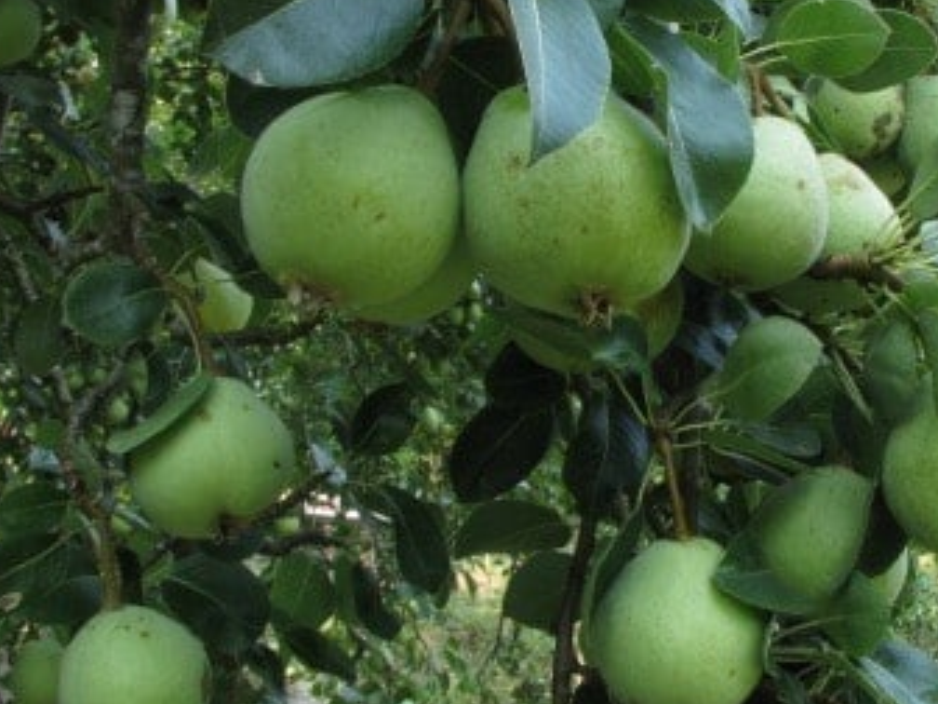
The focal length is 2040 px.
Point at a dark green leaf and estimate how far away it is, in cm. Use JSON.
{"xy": [556, 54], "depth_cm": 54.6}
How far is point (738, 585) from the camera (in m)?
0.756
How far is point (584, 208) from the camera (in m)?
0.588
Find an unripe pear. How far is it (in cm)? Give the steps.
Pixel: (573, 210)
Endpoints: (467, 157), (679, 264)
Size in the image = √((679 − 467)² + (264 − 157)²) = 237 px
Actual size ≈ 6.9 cm
Depth = focal length × actual size ÷ size in the image = 2040 × 6.9 ÷ 237 = 59.4 cm
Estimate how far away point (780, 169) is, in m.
0.690
